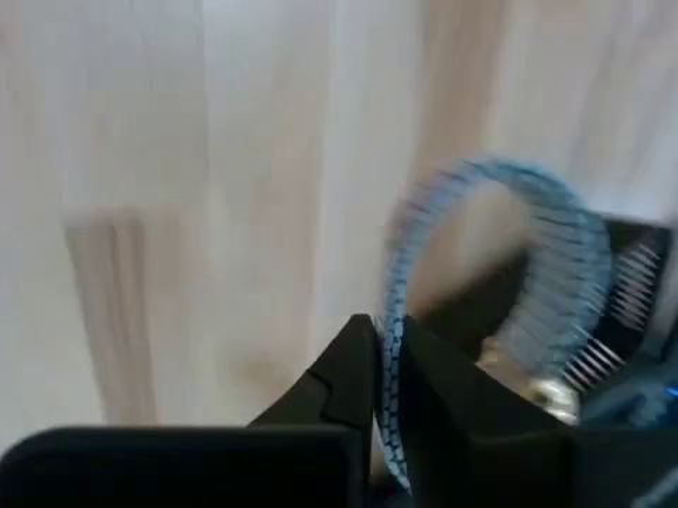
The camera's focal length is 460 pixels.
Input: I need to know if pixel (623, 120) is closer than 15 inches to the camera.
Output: yes
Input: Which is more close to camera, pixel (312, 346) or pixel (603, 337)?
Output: pixel (312, 346)
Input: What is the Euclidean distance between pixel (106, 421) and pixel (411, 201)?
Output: about 6.0 inches
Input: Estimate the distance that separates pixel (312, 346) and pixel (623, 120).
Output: about 8.5 inches
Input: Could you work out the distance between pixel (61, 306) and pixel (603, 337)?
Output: about 12.1 inches
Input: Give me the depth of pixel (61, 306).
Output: about 5.9 inches
